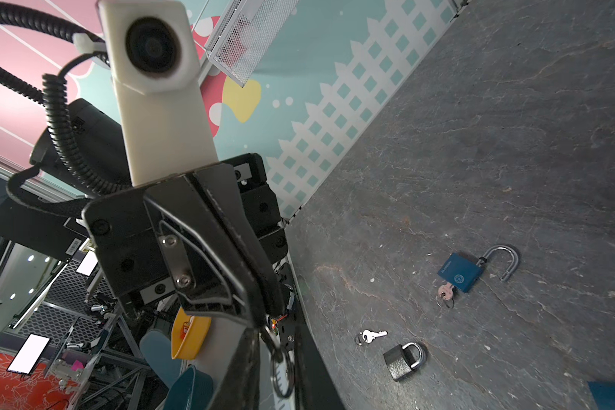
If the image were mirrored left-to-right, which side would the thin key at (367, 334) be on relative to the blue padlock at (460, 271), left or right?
Right
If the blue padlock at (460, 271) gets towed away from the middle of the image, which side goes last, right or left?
Left
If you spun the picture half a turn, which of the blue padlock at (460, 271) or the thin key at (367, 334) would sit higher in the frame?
The thin key
